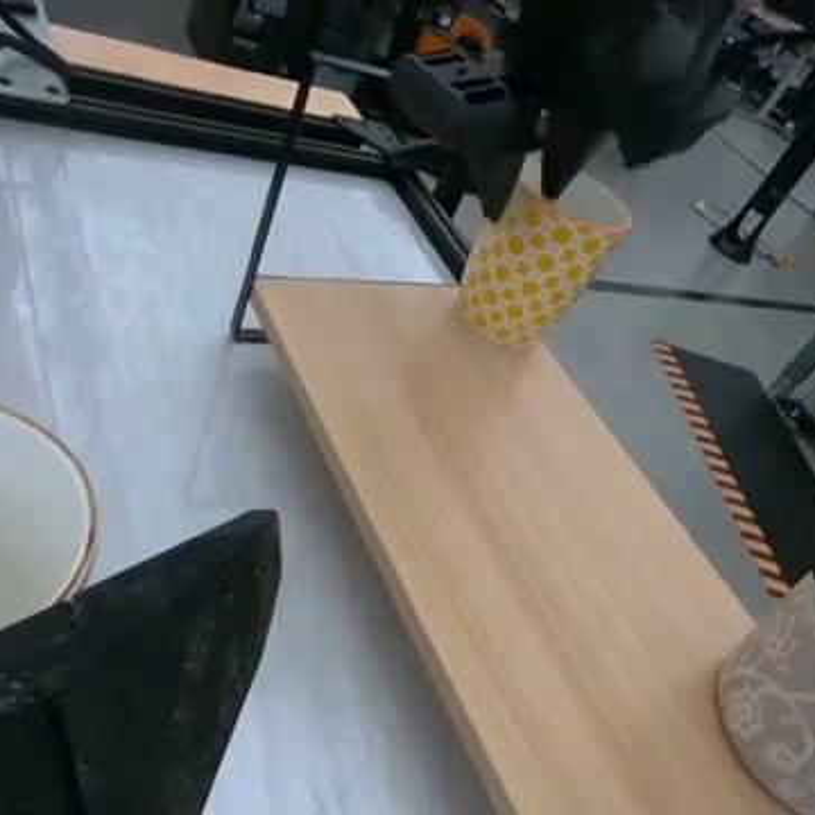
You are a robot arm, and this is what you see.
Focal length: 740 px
<question>Which way should the camera pan to bring the yellow patterned mug to the centre of the view, right or left?</question>
<answer>Right</answer>
<question>If the photo were rotated 360 degrees, which side would the yellow patterned mug end up on, left or right?</question>
<answer>Right</answer>
